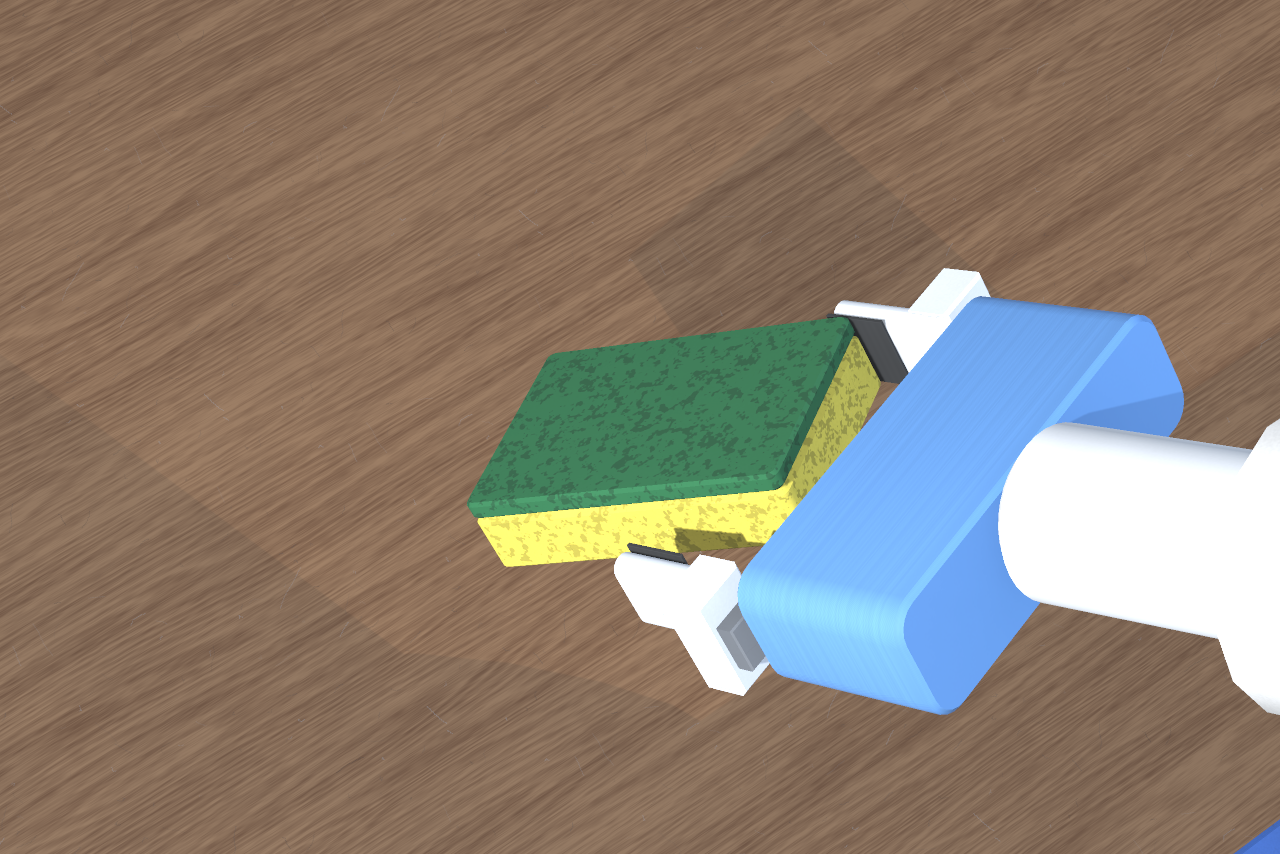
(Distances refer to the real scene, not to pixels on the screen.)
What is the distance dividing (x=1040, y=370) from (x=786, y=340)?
0.10 metres

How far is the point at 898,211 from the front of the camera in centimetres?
217.6

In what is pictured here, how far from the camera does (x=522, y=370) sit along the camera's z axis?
6.834 ft

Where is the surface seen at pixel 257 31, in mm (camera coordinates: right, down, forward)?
(-258, -267, 2146)

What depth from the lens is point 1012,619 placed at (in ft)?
2.66

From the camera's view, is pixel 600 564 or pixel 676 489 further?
pixel 600 564

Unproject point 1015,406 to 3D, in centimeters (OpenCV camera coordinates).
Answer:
(9.7, -0.5, 82.3)

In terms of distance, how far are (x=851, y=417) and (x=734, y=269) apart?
124.6cm

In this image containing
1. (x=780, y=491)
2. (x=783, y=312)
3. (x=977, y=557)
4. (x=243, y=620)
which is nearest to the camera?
(x=977, y=557)

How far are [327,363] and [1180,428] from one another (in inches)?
22.70

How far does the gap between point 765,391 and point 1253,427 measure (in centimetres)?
132.5

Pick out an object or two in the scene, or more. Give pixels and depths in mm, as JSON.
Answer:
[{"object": "sponge", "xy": [673, 442], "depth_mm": 890}]

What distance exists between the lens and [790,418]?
0.87m

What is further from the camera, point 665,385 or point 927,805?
point 927,805

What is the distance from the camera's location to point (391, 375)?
2066mm

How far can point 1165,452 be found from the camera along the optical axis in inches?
30.53

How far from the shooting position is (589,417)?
91.9 cm

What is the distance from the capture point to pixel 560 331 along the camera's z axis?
209.9cm
